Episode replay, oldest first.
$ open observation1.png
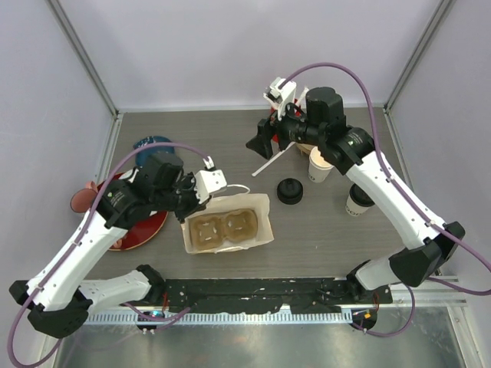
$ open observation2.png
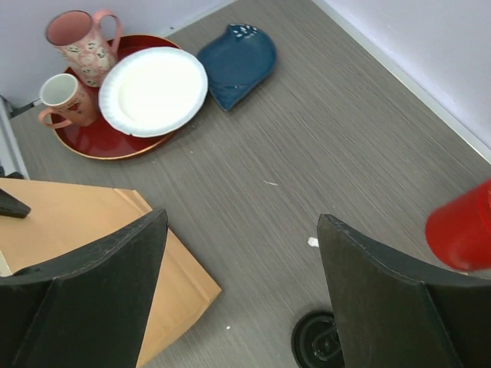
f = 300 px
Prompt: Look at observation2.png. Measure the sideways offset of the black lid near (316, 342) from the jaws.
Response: 9.4 cm right

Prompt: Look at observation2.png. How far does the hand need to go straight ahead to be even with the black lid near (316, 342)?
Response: 0.9 cm

